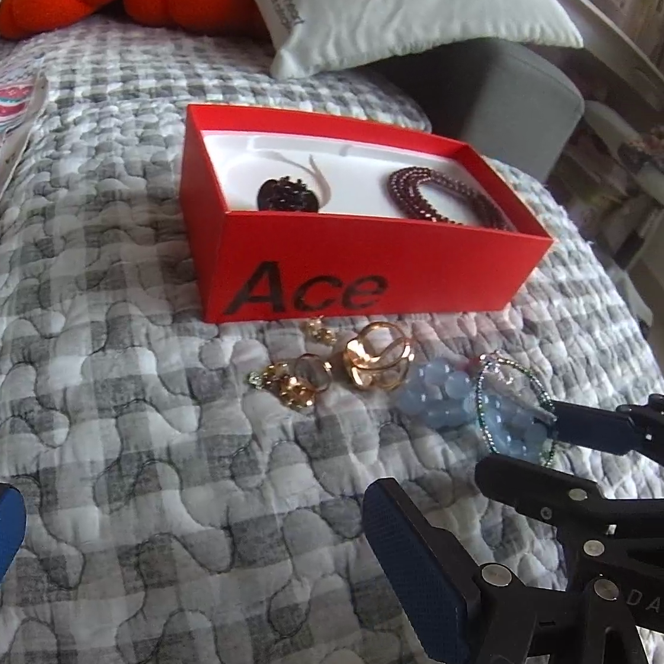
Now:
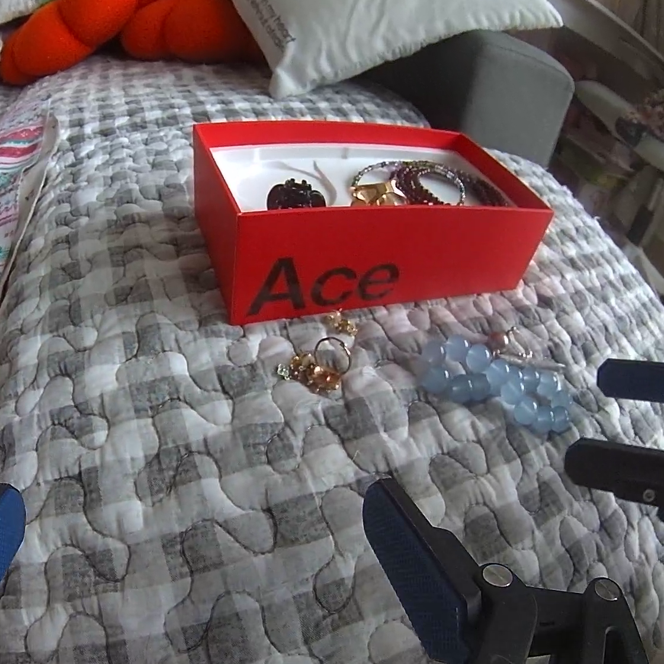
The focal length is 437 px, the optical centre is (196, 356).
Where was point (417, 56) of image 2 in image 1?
[428, 55]
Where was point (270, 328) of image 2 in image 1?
[246, 330]
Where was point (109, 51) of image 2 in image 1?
[111, 12]
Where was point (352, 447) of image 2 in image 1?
[319, 467]
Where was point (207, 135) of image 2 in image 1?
[201, 117]
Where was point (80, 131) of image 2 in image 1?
[70, 94]
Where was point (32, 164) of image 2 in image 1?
[16, 125]
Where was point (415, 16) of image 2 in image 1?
[432, 14]
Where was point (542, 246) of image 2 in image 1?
[534, 270]
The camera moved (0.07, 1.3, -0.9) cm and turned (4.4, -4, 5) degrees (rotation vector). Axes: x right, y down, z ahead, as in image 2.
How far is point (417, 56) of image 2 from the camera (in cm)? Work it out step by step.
In image 1: (428, 55)
Lens distortion: too large to triangulate
Estimated depth ≈ 39.9 cm
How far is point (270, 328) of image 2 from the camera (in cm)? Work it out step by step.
In image 1: (246, 330)
Lens distortion: small
Without the rotation = (246, 330) rotated by (-4.4, 4, -5) degrees = (276, 358)
Shift in y = 358 - 328 = 30 px
Pixels from centre = 358 - 356 = 2 px
Depth = (focal length * move down - pixels from centre * move ahead) / shift = (437 * 1.3 - 2 * (-0.9)) / 30 = (568.1 - (-1.8)) / 30 = 569.9 / 30 = 19.0 cm
